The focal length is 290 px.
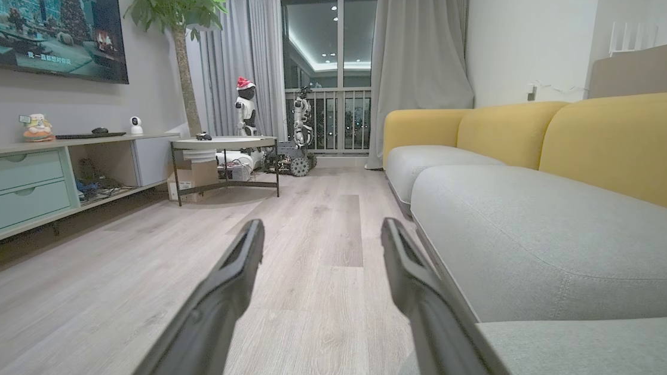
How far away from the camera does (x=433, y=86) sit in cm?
323.4

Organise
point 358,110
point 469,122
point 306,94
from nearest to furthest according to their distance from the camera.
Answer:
point 469,122 < point 306,94 < point 358,110

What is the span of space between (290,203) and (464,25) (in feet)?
9.292

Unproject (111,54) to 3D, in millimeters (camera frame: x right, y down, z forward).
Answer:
(-1526, -916, 1943)

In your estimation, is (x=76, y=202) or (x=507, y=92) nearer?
(x=76, y=202)

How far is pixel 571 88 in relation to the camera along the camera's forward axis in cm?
170.6

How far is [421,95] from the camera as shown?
327.3 centimetres

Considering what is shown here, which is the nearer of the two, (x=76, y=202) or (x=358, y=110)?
(x=76, y=202)

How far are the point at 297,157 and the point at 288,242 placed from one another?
180.0 centimetres

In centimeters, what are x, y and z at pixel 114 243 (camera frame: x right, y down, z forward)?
(-111.4, 28.6, 146.5)

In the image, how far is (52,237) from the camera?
1559 millimetres

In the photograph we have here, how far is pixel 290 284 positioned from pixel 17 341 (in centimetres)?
81.2

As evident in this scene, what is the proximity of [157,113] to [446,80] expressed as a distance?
2862 mm

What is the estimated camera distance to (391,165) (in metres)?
2.376

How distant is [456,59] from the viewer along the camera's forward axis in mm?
3179

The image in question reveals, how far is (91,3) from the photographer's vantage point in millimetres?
1751

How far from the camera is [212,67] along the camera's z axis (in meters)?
3.241

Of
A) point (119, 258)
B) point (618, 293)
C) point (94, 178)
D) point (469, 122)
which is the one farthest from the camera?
point (469, 122)

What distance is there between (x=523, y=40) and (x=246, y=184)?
2354 mm

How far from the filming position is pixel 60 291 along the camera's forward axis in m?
1.043

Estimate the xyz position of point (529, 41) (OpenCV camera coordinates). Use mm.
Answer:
(1395, -1041, 2141)

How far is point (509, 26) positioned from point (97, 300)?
314.6 cm

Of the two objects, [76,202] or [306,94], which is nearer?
[76,202]
